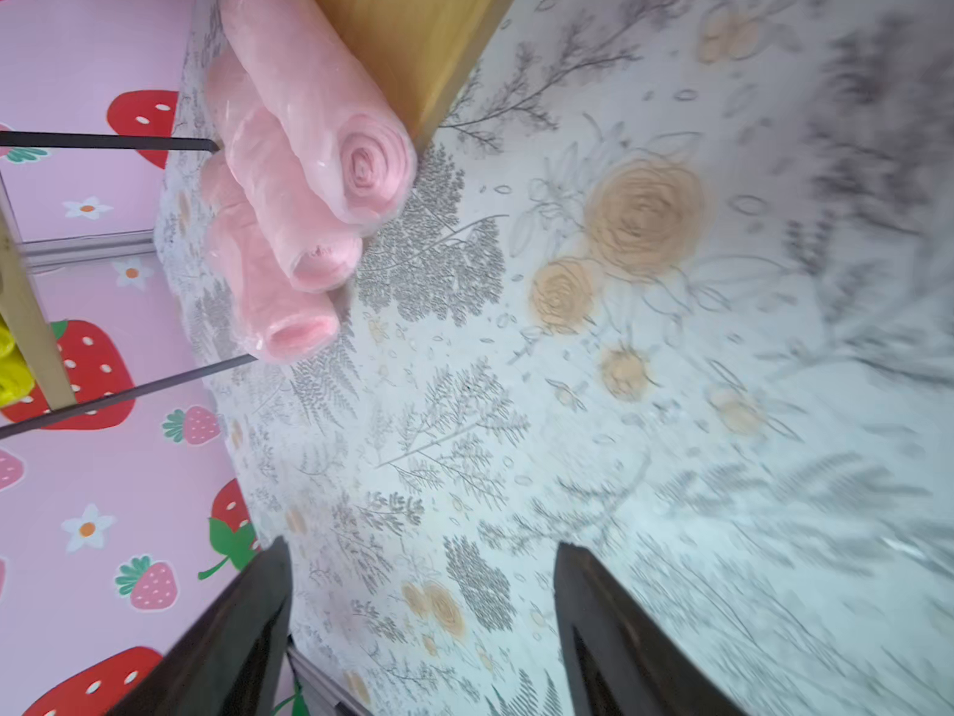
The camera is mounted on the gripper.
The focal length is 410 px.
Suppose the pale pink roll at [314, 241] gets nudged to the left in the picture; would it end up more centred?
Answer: No.
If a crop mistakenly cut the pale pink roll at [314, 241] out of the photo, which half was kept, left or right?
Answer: Right.
